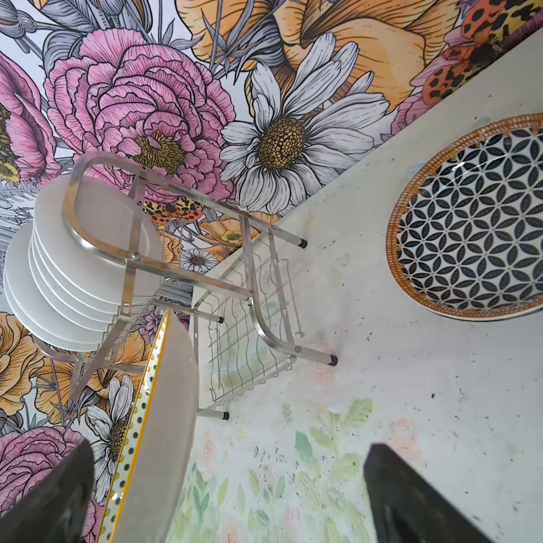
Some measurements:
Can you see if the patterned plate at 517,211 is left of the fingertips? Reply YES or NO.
NO

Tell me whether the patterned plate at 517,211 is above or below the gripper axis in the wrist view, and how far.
up: 0.5 inches

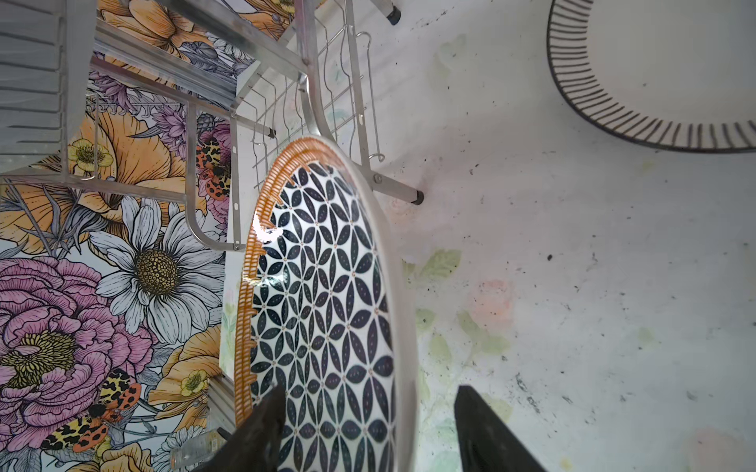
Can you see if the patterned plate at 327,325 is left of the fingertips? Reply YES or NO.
YES

